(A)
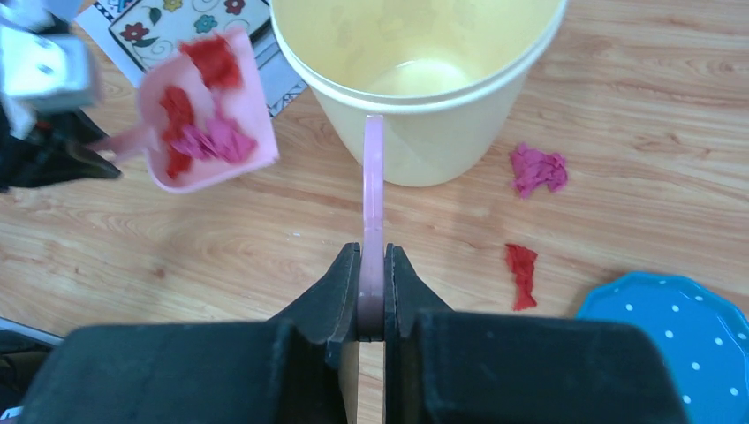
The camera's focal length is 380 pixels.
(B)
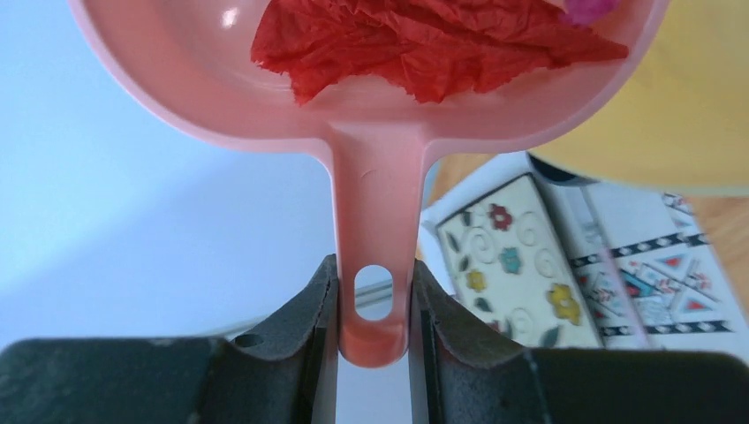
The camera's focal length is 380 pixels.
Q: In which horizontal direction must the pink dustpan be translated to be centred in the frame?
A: right
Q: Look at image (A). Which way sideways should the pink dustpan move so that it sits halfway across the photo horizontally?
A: right
